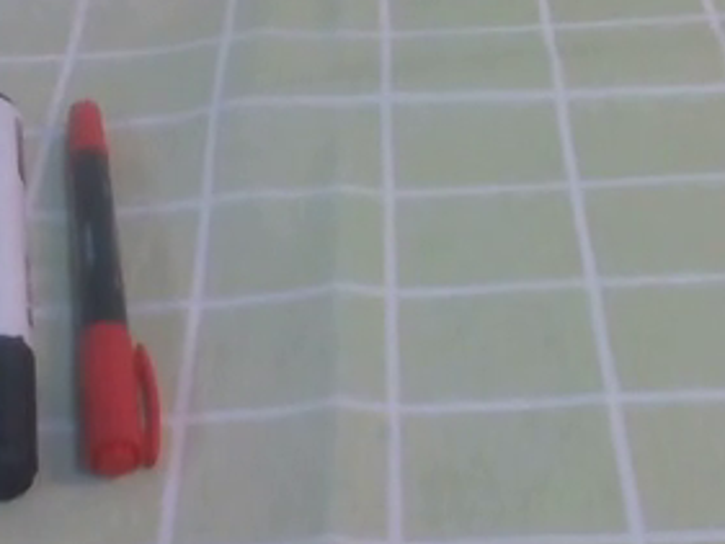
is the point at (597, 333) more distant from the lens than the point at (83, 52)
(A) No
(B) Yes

A

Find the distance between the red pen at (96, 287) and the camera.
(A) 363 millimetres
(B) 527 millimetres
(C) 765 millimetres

A

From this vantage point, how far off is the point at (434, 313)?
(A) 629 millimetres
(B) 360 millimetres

B

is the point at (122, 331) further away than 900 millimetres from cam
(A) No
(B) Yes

A

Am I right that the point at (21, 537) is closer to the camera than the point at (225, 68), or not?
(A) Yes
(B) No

A

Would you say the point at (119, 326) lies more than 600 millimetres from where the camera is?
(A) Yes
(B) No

B

